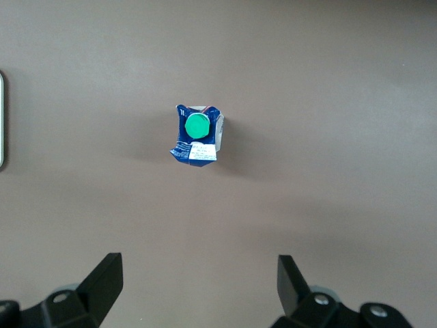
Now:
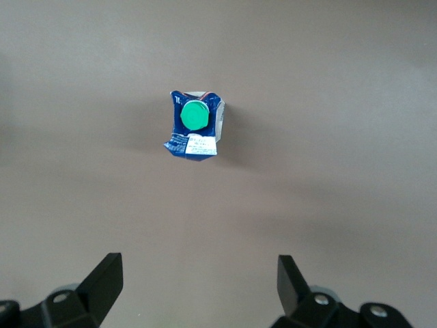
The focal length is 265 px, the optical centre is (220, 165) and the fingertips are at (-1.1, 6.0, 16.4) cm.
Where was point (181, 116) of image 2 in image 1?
[186, 126]
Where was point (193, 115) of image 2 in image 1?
[196, 126]
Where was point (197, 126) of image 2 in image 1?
[200, 135]
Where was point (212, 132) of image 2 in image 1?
[212, 140]
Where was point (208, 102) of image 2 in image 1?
[209, 115]
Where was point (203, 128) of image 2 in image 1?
[205, 136]
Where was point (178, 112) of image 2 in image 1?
[183, 123]
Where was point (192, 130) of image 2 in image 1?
[195, 138]
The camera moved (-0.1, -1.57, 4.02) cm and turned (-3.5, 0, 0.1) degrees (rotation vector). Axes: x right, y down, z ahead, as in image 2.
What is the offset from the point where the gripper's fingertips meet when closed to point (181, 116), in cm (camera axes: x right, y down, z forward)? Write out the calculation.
Match in image 1: (186, 126)
Lens distortion: small
Without the rotation = (186, 126) rotated by (3.5, 0, -0.1) degrees = (186, 109)
Shift in y = 109 − 116 = -7 px, too small to triangulate
Depth by eye ≈ 30.0 cm
Right of the camera = (x − centre x) × depth / focal length = (181 − 220) × 30.0 / 265 = -4.4 cm
Down from the camera = (y − centre y) × depth / focal length = (116 − 165) × 30.0 / 265 = -5.5 cm
From the fingertips = (right, down, depth) − fingertips = (-4.4, -5.5, 30.0) − (-1.1, 6.0, 16.4) = (-3.3, -11.5, 13.6) cm
Between the fingers? no
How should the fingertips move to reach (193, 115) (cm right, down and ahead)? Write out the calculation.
Match in image 1: (196, 126)
Lens distortion: small
Without the rotation = (196, 126) rotated by (3.5, 0, -0.1) degrees = (196, 109)
Shift in y = 109 − 115 = -6 px, too small to triangulate
Depth by eye ≈ 29.8 cm
Right of the camera = (x − centre x) × depth / focal length = (193 − 220) × 29.8 / 265 = -3.0 cm
Down from the camera = (y − centre y) × depth / focal length = (115 − 165) × 29.8 / 265 = -5.6 cm
From the fingertips = (right, down, depth) − fingertips = (-3.0, -5.6, 29.8) − (-1.1, 6.0, 16.4) = (-1.9, -11.6, 13.4) cm
Between the fingers? no
